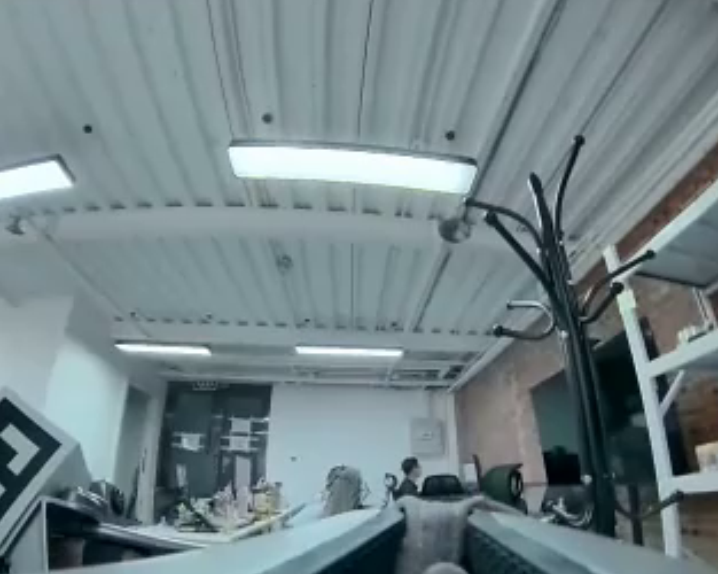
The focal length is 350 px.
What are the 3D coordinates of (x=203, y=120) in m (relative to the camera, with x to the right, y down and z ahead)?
(-0.899, -0.950, 1.924)

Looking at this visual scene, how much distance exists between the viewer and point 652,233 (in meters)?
1.605

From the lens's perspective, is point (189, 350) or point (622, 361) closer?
point (622, 361)

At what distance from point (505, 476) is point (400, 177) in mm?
1469

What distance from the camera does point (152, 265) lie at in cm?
317.7

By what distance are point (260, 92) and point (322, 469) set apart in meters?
4.363

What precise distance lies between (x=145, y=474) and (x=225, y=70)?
213.11 inches

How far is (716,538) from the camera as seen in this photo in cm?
78.0

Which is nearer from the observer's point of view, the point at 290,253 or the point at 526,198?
the point at 526,198

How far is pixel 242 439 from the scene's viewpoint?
4.712 metres

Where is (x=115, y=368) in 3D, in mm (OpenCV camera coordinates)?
(-3227, 932, 4183)

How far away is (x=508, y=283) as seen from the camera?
311.7cm

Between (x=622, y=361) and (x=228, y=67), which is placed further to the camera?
(x=228, y=67)

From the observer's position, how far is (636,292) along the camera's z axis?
169.3 centimetres

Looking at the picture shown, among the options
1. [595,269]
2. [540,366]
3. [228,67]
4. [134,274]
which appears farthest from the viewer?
[134,274]

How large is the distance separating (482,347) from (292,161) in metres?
3.307

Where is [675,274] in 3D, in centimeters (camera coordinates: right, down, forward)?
(132.3, -11.2, 110.5)

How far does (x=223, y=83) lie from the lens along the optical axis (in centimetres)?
173.0

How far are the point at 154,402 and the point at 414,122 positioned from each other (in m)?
5.356

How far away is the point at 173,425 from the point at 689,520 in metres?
6.068

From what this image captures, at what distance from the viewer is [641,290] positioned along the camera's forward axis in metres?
1.657

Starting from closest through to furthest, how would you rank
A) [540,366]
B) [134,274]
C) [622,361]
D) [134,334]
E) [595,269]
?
[622,361]
[595,269]
[540,366]
[134,274]
[134,334]

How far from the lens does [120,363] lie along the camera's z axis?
4.280 m
